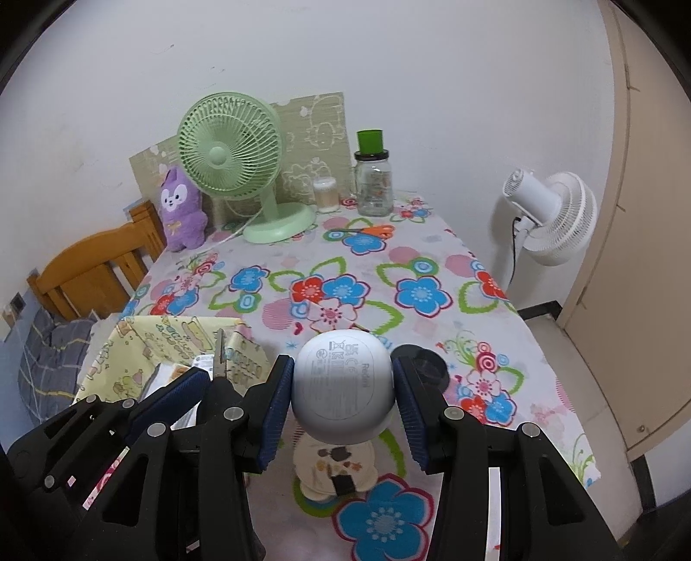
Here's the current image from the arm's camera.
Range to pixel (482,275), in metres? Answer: It's roughly 0.377 m from the lens.
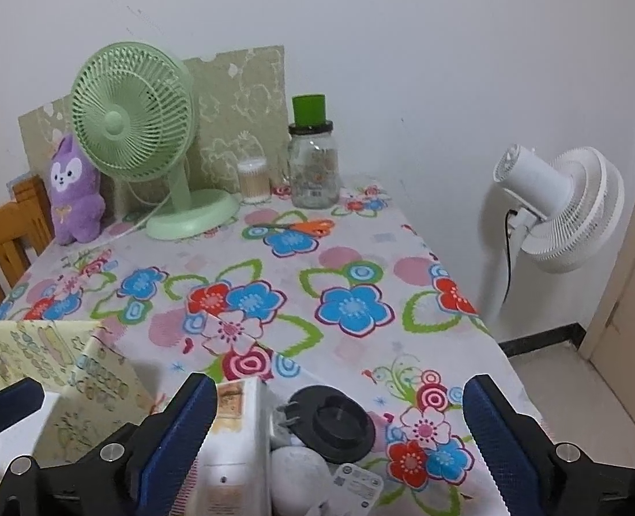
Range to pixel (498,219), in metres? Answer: It's roughly 0.813 m from the lens.
